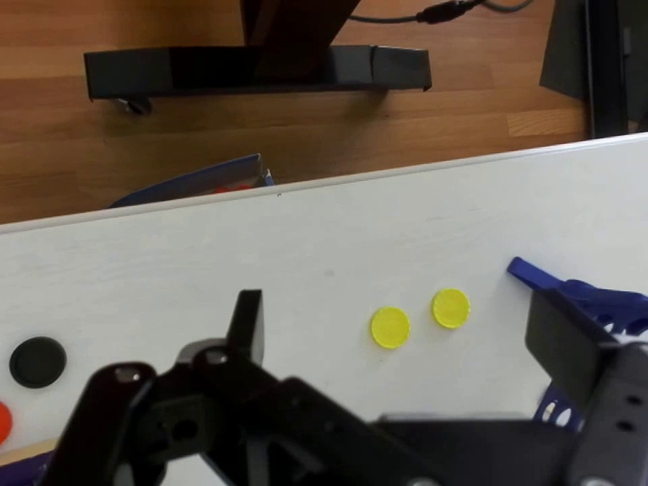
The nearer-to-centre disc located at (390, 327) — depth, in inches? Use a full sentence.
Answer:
Along the camera's viewing axis, the nearer-to-centre disc located at (390, 327) is 15.2 in out.
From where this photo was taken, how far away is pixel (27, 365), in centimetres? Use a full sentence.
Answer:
Looking through the camera, pixel (27, 365) is about 31.7 cm away.
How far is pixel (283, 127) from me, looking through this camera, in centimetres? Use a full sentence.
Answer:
Looking through the camera, pixel (283, 127) is about 103.9 cm away.
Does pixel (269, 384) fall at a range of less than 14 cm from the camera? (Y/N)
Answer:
Y
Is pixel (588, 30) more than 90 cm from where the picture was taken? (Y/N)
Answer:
Y
